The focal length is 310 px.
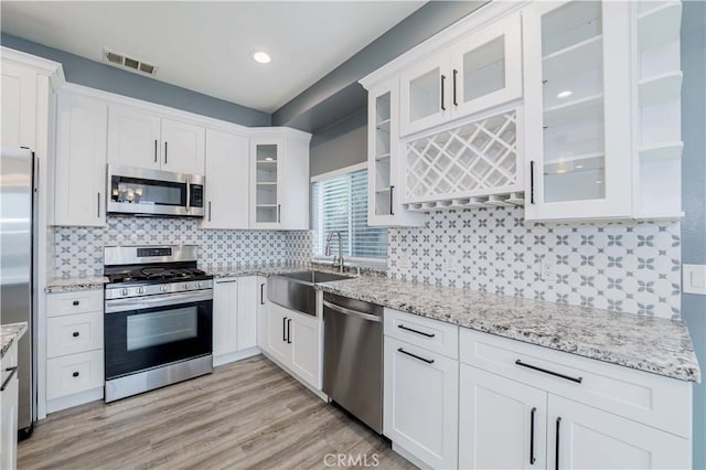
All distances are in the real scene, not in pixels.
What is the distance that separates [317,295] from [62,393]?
2025 mm

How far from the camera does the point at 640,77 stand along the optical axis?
1346 millimetres

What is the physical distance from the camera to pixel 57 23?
228 cm

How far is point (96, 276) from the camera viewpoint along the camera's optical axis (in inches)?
110

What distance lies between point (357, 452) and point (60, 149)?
3.22 meters

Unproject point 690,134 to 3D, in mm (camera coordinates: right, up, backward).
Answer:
(1495, 448, -1354)

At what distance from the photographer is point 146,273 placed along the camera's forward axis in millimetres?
2863

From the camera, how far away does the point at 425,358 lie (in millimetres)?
1635

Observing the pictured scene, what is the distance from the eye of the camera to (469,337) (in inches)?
57.2

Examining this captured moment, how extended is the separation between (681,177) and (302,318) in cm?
244

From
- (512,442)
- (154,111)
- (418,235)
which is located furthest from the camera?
(154,111)

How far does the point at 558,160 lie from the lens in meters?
1.50

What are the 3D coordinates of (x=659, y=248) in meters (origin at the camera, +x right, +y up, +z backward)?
(1.41, -0.06, -1.40)

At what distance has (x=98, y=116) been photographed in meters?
2.66

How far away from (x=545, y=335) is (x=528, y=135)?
0.97m

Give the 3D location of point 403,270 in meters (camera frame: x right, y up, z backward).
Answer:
(0.43, -0.31, -2.60)

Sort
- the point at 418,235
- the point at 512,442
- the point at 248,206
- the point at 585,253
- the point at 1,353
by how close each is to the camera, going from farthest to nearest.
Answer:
1. the point at 248,206
2. the point at 418,235
3. the point at 585,253
4. the point at 512,442
5. the point at 1,353

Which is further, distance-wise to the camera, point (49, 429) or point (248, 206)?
point (248, 206)

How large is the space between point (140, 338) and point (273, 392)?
1189mm

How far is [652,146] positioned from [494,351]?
1075 mm

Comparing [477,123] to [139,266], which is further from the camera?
[139,266]

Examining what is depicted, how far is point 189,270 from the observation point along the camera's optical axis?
9.95ft

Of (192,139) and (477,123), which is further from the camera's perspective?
(192,139)
